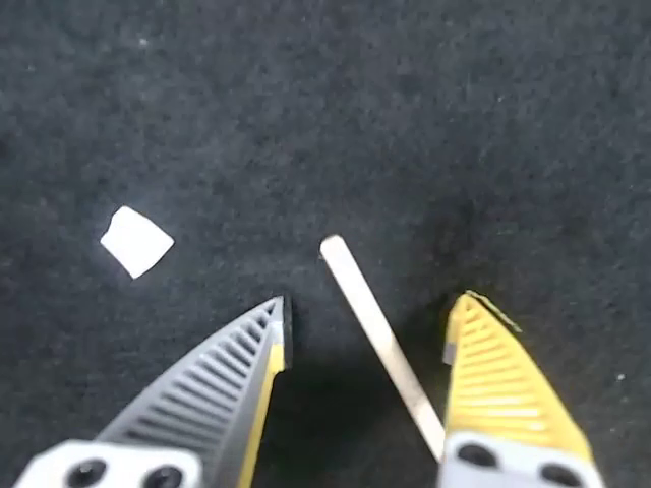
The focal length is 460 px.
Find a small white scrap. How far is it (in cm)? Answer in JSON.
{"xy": [137, 243], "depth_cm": 11.1}
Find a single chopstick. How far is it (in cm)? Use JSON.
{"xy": [378, 337], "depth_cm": 12.1}
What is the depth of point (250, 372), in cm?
9.7
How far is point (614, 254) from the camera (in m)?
0.119
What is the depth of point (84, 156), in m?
0.105
